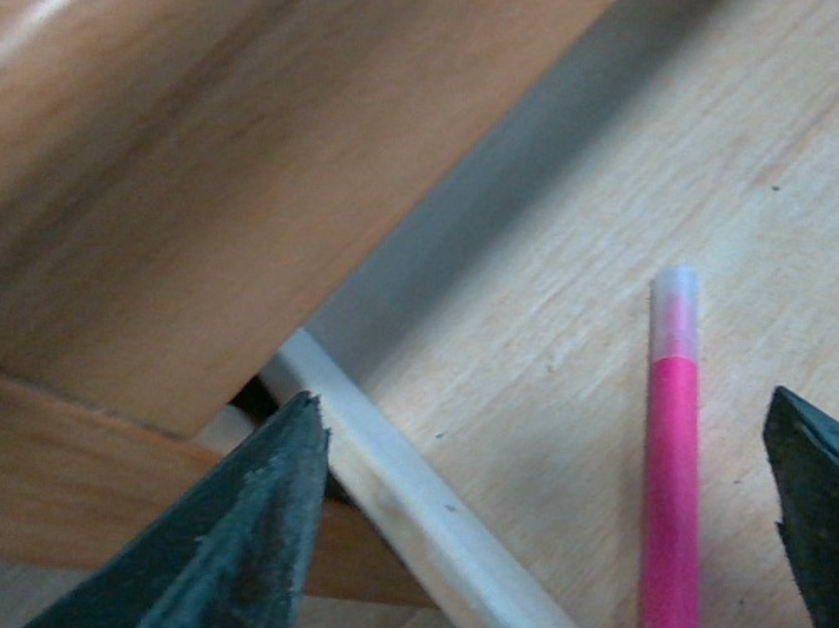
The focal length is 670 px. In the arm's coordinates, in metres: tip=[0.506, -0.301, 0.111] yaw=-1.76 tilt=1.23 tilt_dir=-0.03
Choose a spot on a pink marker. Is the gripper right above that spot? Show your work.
Pink marker: pixel (670, 519)
Going straight down, the gripper lands at: (670, 601)
Gap right in the picture ≈ 0.005 m
Gap up in the picture ≈ 0.023 m
Picture right, in the arm's axes = (cos(yaw), sin(yaw)) = (cos(-1.76), sin(-1.76)) = (-0.188, -0.982)
Picture up, in the arm's axes = (-sin(yaw), cos(yaw)) = (0.982, -0.188)
Move = gap right × picture right + gap up × picture up = 0.005 × (-0.188, -0.982) + 0.023 × (0.982, -0.188) = (0.022, -0.009) m
Target = tip + move = (0.506, -0.301) + (0.022, -0.009) = (0.528, -0.310) m
Length of the move = √(0.022² + (-0.009)²) = 0.024 m
Lined up (within 0.02 m)? 0.024 ≥ 0.02, so no
